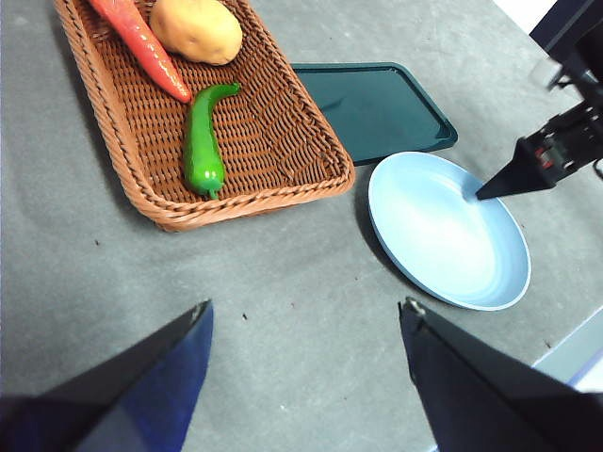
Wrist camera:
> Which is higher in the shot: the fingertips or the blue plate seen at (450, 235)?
The blue plate seen at (450, 235)
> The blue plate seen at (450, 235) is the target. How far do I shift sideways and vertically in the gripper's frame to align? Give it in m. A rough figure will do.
Right 0.16 meters, down 0.10 meters
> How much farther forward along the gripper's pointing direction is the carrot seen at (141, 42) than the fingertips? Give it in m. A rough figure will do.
Around 0.31 meters
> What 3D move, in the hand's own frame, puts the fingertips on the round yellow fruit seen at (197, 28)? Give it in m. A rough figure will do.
Left 0.11 meters, up 0.11 meters, forward 0.35 meters
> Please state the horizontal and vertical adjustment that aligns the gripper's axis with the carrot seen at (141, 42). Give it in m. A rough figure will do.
Left 0.15 meters, up 0.09 meters
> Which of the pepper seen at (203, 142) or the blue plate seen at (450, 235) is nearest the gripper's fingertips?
The pepper
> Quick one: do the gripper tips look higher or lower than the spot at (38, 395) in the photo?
Higher
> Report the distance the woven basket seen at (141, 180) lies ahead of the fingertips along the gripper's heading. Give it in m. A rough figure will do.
Around 0.17 meters
